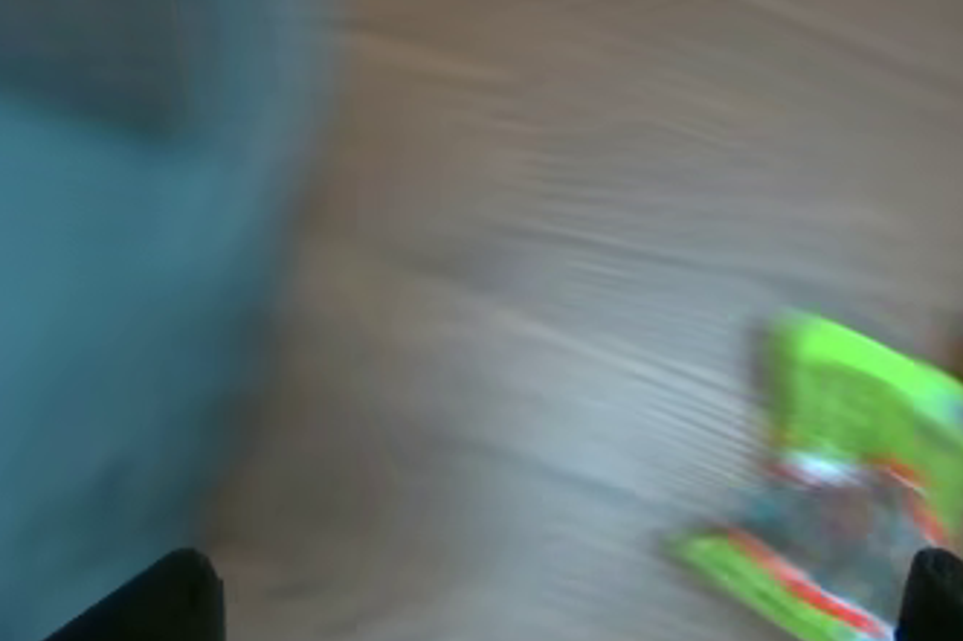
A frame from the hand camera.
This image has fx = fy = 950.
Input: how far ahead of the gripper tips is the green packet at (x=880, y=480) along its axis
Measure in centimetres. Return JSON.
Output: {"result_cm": 30.1}
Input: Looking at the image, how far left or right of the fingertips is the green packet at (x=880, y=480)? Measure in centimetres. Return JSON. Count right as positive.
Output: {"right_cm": 16.5}
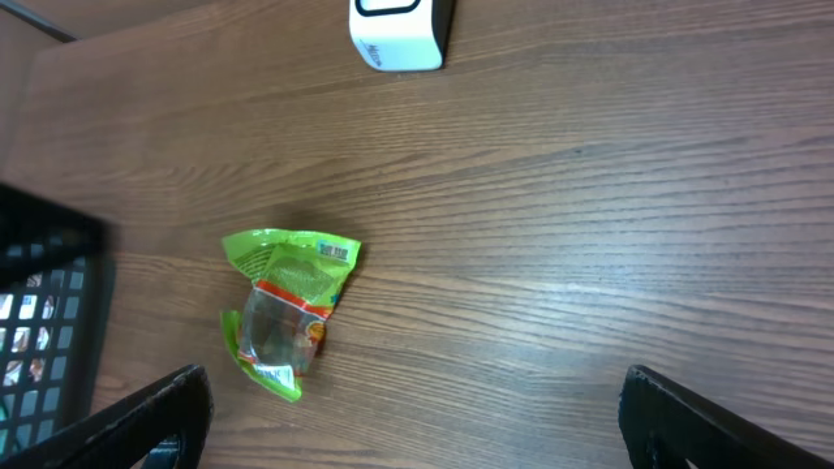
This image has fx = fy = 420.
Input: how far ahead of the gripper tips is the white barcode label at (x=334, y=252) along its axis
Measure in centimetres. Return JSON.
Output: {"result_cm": 30.1}
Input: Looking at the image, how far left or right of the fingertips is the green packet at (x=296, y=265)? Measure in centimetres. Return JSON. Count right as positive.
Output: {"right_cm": -11.8}
